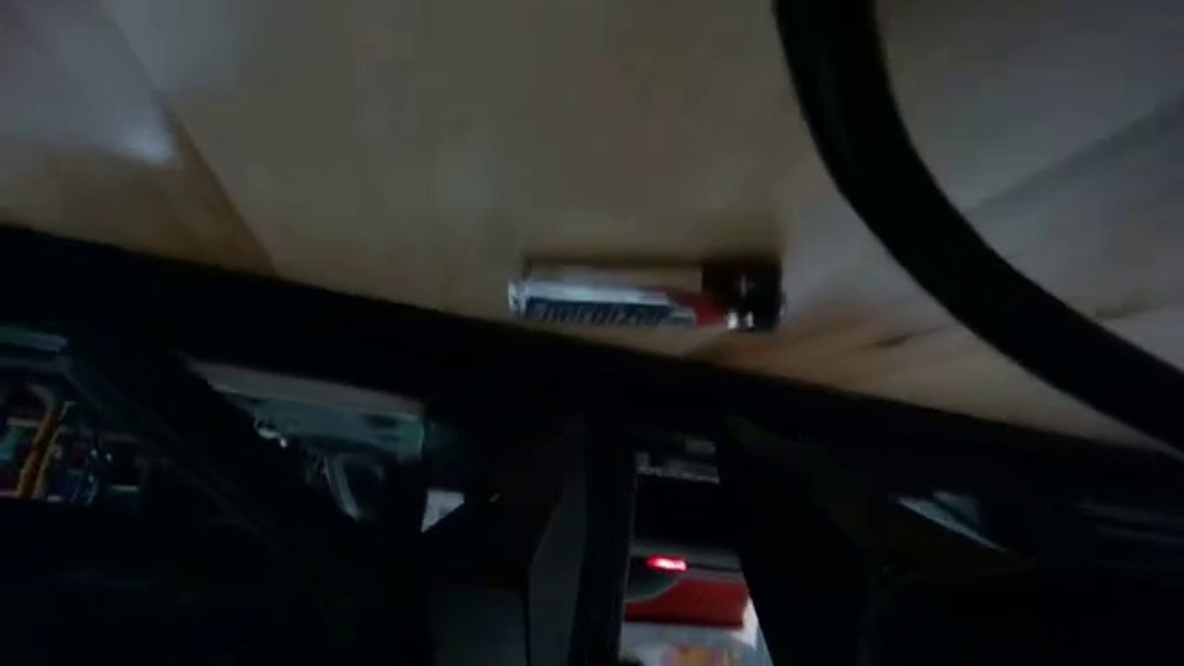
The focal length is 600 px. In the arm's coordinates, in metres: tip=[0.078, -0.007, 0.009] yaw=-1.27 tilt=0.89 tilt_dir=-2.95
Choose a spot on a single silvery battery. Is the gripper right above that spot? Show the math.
Single silvery battery: at (639, 296)
Going straight down, the gripper lands at: (663, 315)
Gap right in the image: about -0.005 m
Gap up in the image: about 0.016 m
Image right, in the arm's axes = (cos(yaw), sin(yaw)) = (cos(-1.27), sin(-1.27)) = (0.296, -0.955)
Image up, in the arm's axes = (-sin(yaw), cos(yaw)) = (0.955, 0.296)
Move = gap right * image right + gap up * image up = -0.005 * (0.296, -0.955) + 0.016 * (0.955, 0.296) = (0.014, 0.010) m
New position = tip + move = (0.078, -0.007) + (0.014, 0.010) = (0.092, 0.003) m
Distance to move = sqrt(0.014^2 + 0.010^2) = 0.017 m
Lined up (within 0.02 m)? 0.017 < 0.02, so yes
